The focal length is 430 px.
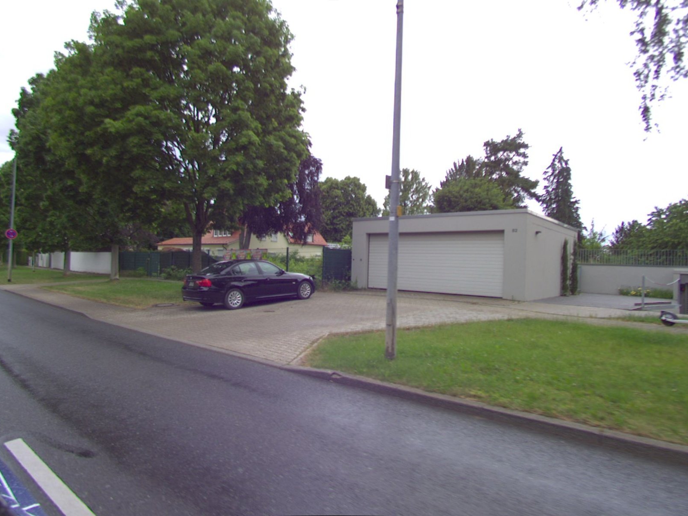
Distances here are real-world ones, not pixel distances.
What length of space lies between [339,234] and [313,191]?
26.7 metres

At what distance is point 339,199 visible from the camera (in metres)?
69.9

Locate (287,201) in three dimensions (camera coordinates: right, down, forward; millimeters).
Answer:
(-2585, -2511, 19493)

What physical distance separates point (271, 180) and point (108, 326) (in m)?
7.43

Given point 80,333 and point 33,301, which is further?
point 33,301

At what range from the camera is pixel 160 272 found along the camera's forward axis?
1180 inches

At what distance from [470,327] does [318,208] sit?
36792mm

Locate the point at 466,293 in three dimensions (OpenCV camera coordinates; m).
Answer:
(4.57, 1.31, 16.14)

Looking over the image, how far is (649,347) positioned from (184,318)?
10349 mm

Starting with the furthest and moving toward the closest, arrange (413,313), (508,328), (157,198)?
(157,198)
(413,313)
(508,328)

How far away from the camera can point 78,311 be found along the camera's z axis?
524 inches

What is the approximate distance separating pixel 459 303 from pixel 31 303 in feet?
53.7

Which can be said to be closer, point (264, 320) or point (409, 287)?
point (264, 320)

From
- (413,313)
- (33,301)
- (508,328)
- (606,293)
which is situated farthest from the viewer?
(606,293)

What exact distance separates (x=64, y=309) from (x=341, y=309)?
9.46 m

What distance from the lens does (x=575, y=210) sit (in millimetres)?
54279

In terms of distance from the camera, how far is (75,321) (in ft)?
39.1

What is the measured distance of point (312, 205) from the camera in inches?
1720

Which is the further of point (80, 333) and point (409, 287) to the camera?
point (409, 287)

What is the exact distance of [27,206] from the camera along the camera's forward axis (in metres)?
28.3

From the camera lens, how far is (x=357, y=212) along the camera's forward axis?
71.0m

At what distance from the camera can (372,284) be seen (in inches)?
742

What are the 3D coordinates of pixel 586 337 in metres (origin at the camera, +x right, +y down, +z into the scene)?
(4.02, 1.28, 7.20)
